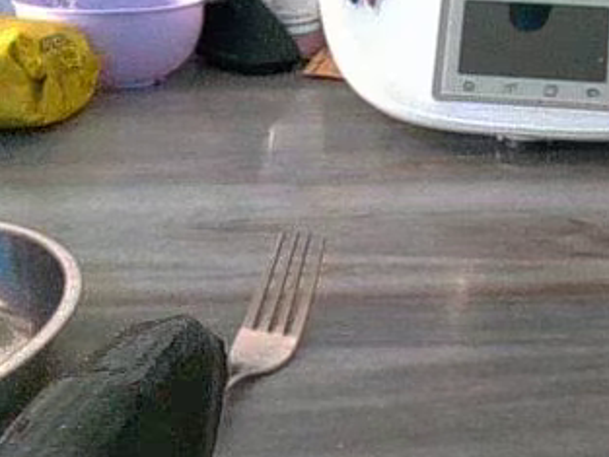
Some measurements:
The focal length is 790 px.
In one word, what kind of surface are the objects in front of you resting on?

Countertop

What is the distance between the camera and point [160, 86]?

~651 mm

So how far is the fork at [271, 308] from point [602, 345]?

~132 mm

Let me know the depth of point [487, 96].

~481 mm

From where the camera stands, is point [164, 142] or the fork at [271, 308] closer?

The fork at [271, 308]

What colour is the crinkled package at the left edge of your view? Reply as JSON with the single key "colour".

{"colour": "yellow"}

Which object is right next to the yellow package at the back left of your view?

A light purple bowl

